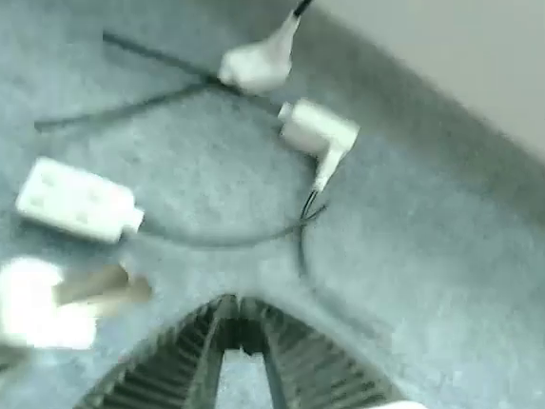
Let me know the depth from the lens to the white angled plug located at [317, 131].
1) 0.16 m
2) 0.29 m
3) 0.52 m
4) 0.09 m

2

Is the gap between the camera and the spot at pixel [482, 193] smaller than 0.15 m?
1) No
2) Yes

1

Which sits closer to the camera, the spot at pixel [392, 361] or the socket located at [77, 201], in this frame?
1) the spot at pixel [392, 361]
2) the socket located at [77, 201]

2

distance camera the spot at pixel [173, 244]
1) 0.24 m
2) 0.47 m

1

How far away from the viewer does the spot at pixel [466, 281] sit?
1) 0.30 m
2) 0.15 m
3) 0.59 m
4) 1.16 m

1

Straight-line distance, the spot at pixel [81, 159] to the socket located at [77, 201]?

0.03 m

